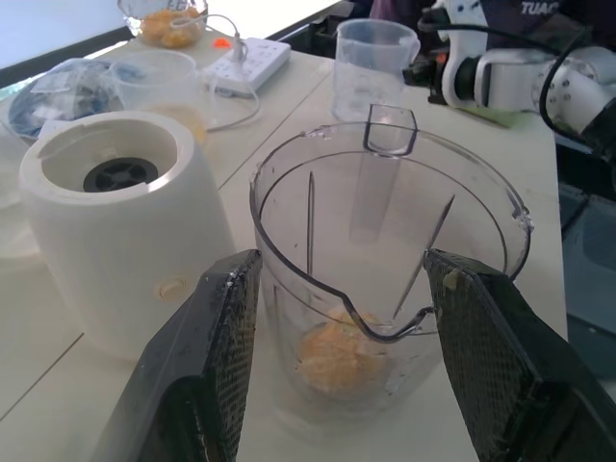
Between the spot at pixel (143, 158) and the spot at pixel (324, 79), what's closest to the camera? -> the spot at pixel (143, 158)
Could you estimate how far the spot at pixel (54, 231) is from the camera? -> around 8.7 inches
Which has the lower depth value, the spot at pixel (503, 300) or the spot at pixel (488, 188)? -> the spot at pixel (503, 300)
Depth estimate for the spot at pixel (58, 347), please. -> around 11.9 inches
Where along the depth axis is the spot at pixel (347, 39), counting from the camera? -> around 19.3 inches
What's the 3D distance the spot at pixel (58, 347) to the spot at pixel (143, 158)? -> around 6.8 inches
